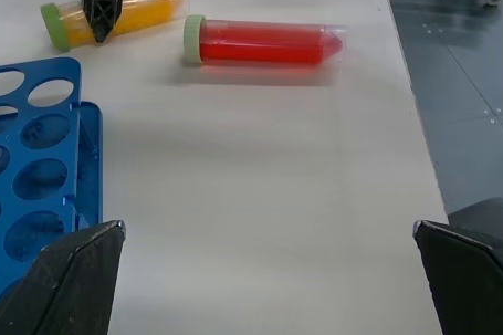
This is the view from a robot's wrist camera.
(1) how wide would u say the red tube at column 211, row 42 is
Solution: ~2.6 centimetres.
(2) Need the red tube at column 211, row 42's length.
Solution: ~11.3 centimetres.
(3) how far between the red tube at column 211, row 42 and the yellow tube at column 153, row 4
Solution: ~7.8 centimetres.
